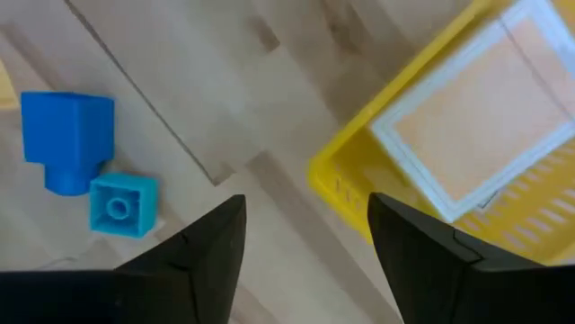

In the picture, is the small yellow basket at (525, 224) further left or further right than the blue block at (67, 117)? Right.
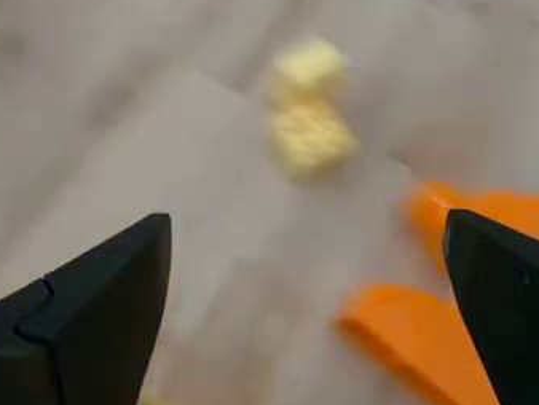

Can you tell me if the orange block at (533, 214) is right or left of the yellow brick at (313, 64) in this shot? Right.
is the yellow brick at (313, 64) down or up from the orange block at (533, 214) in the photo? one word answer Up.
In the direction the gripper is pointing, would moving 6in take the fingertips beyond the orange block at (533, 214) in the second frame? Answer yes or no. Yes.
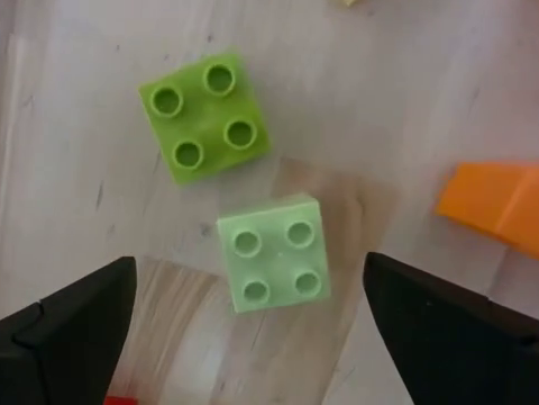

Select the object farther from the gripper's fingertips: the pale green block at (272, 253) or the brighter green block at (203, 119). The brighter green block.
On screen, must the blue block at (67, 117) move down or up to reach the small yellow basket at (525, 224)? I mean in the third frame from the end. Down.
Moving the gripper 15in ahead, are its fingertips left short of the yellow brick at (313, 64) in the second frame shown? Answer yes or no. No.
